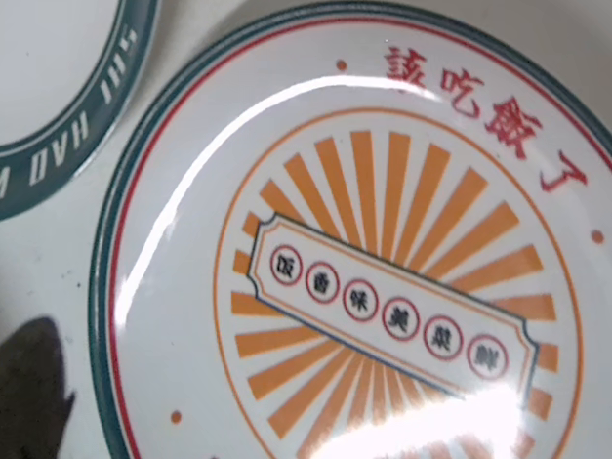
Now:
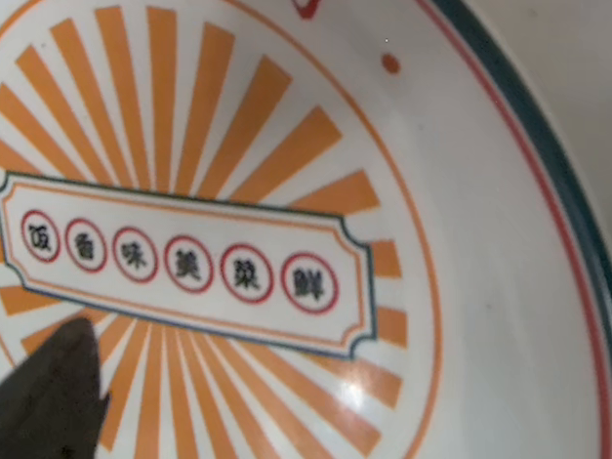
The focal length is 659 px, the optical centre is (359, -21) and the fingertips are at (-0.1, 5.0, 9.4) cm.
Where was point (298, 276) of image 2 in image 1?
[480, 350]
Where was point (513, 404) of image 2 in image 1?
out of view
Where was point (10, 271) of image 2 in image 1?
[248, 282]
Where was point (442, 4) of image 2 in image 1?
out of view
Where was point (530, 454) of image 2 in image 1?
out of view
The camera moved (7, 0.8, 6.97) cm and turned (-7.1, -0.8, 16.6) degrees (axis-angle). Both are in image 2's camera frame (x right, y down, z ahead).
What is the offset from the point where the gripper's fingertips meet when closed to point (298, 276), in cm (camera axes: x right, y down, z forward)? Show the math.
Same point in image 1: (480, 350)
Lens distortion: small
Without the rotation = (480, 350) rotated by (7.1, 0.8, -16.6) degrees = (567, 204)
Shift in x = 567 - 298 = 269 px
Pixels from centre = 567 - 359 = 208 px
Depth = (focal length · move right - pixels from centre · move ahead) / shift = (659 · 7 - 208 · 6.97) / 269 = (4613 - 1449.76) / 269 = 3163.24 / 269 = 11.8 cm
Right of the camera ≈ -1.1 cm
Down from the camera ≈ 5.0 cm
Offset = (right, down, depth) - fingertips = (-1.1, 5.0, 11.8) - (-0.1, 5.0, 9.4) = (-1.0, 0.0, 2.4) cm
Between the fingers? no
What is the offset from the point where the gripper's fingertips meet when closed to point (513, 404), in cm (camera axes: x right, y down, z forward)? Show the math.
Same point in image 1: out of view, so can't triangulate
Depth by eye ≈ 10.6 cm
Right of the camera ≈ 2.5 cm
Down from the camera ≈ 6.4 cm
Offset = (right, down, depth) - fingertips = (2.5, 6.4, 10.6) - (-0.1, 5.0, 9.4) = (2.6, 1.4, 1.2) cm
Between the fingers? maybe
